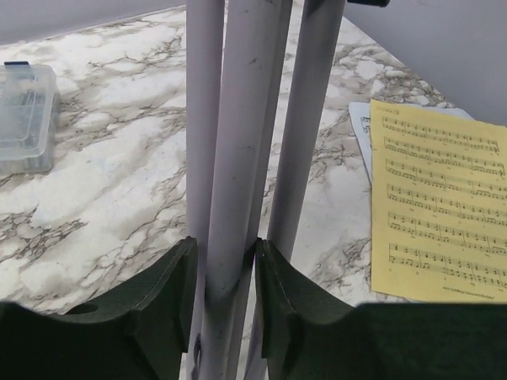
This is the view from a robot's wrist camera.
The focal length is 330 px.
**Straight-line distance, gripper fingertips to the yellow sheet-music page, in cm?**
approx 38.6 cm

